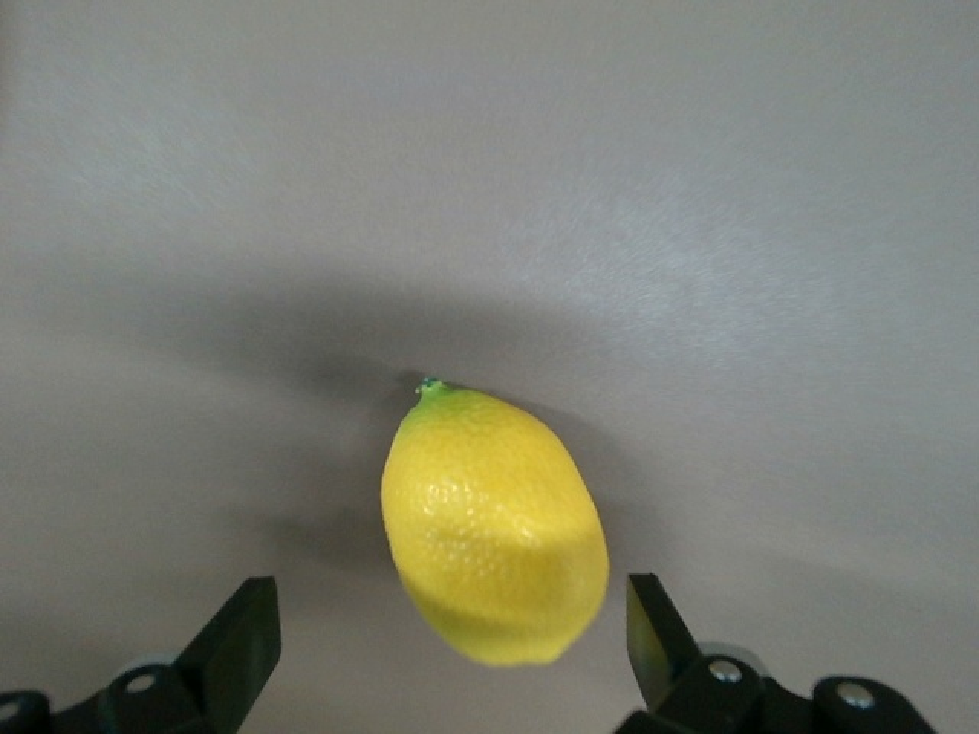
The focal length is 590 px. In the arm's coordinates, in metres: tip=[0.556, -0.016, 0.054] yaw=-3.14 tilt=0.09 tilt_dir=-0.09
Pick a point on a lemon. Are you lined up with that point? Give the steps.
Lemon: pixel (491, 519)
Where the gripper would land: (454, 584)
Offset right in the image ≈ 0.011 m
Offset up in the image ≈ 0.021 m
Image right, in the arm's axes = (cos(yaw), sin(yaw)) = (cos(-3.14), sin(-3.14)) = (-1.000, -0.002)
Image up, in the arm's axes = (-sin(yaw), cos(yaw)) = (0.002, -1.000)
Move = offset right × image right + offset up × image up = 0.011 × (-1.000, -0.002) + 0.021 × (0.002, -1.000) = (-0.011, -0.021) m
Goal = tip + move = (0.556, -0.016) + (-0.011, -0.021) = (0.545, -0.037) m
Length of the move = √((-0.011)² + (-0.021)²) = 0.024 m
Lined up (within 0.02 m)? 0.024 ≥ 0.02, so no
